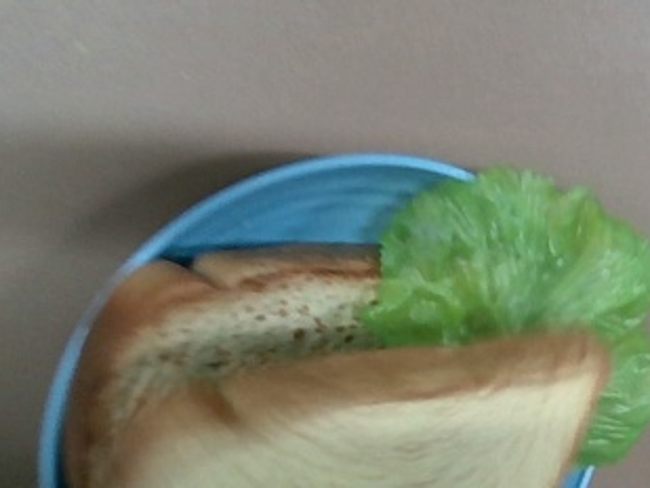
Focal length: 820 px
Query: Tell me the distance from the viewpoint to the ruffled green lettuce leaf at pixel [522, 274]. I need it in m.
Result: The camera is 0.260 meters from the ruffled green lettuce leaf at pixel [522, 274].
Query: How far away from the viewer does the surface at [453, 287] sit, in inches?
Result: The depth is 10.1 inches.
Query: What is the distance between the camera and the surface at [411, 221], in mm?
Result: 258 millimeters from the camera.
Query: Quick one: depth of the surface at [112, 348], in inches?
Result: Somewhere near 9.3 inches.
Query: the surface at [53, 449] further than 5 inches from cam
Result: Yes.
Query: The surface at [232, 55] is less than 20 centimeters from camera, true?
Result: No.
